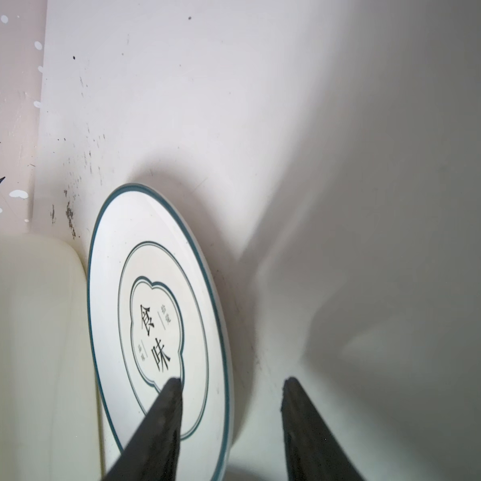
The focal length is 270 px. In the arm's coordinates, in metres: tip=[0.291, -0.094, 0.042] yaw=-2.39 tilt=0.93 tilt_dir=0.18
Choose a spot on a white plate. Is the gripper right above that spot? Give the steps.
White plate: pixel (156, 291)
Spot straight below the gripper: (278, 364)
Error right in the image ≈ -0.089 m
Error up in the image ≈ 0.018 m
Image right, in the arm's axes = (cos(yaw), sin(yaw)) = (cos(-2.39), sin(-2.39)) = (-0.731, -0.683)
Image up, in the arm's axes = (-sin(yaw), cos(yaw)) = (0.683, -0.731)
Move = error right * image right + error up * image up = -0.089 * (-0.731, -0.683) + 0.018 * (0.683, -0.731) = (0.077, 0.048) m
Goal = tip + move = (0.291, -0.094) + (0.077, 0.048) = (0.368, -0.046) m
Distance to move = sqrt(0.077^2 + 0.048^2) = 0.091 m
Lined up (within 0.02 m)? 0.091 >= 0.02, so no
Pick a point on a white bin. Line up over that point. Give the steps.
White bin: pixel (35, 333)
Spot straight below the gripper: (278, 364)
Error right in the image ≈ -0.213 m
Error up in the image ≈ -0.028 m (measured parallel to the ground, though from here the point appears above the landing spot)
Image right, in the arm's axes = (cos(yaw), sin(yaw)) = (cos(-2.39), sin(-2.39)) = (-0.731, -0.683)
Image up, in the arm's axes = (-sin(yaw), cos(yaw)) = (0.683, -0.731)
Move = error right * image right + error up * image up = -0.213 * (-0.731, -0.683) + (-0.028) * (0.683, -0.731) = (0.137, 0.166) m
Goal = tip + move = (0.291, -0.094) + (0.137, 0.166) = (0.428, 0.072) m
Distance to move = sqrt(0.137^2 + 0.166^2) = 0.215 m
Lined up to begin with (within 0.02 m)? 0.215 >= 0.02, so no
